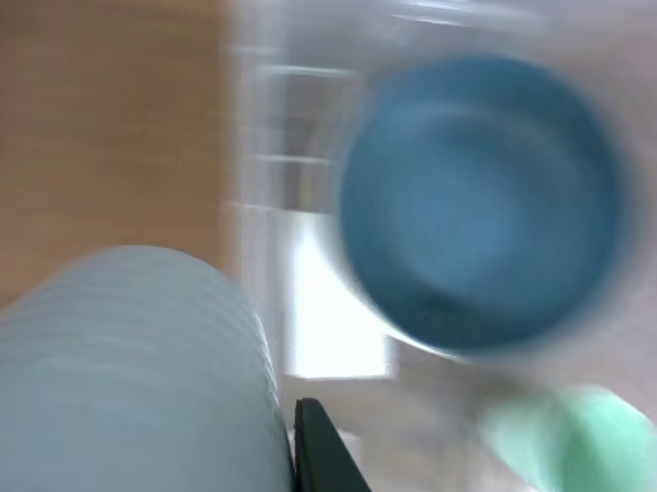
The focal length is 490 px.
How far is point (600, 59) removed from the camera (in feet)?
1.471

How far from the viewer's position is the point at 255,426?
77 mm

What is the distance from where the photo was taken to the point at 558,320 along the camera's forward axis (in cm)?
32.9

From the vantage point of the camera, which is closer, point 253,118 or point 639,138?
point 253,118

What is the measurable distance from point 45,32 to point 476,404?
43.7 cm

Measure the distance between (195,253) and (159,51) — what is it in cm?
16.0

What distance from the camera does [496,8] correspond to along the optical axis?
43.3 centimetres

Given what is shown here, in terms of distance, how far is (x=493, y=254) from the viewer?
0.366m

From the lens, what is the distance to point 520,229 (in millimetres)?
366

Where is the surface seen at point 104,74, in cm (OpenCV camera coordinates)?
(-17.1, -13.1, 35.7)

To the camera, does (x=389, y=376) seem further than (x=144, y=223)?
Yes

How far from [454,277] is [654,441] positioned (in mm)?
226

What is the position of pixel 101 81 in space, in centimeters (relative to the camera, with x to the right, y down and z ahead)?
(-17.3, -12.5, 35.6)

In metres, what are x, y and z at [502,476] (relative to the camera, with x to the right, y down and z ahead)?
(0.133, 0.178, 0.382)

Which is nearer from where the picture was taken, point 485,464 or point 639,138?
point 485,464

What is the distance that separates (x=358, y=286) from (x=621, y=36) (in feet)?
1.138

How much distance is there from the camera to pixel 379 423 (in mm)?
367

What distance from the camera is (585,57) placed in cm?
44.5

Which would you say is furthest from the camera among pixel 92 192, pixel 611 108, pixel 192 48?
pixel 611 108

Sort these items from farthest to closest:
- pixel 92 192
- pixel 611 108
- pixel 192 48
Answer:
pixel 611 108 > pixel 192 48 > pixel 92 192

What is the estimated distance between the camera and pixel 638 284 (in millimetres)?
427

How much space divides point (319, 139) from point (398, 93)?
74 millimetres
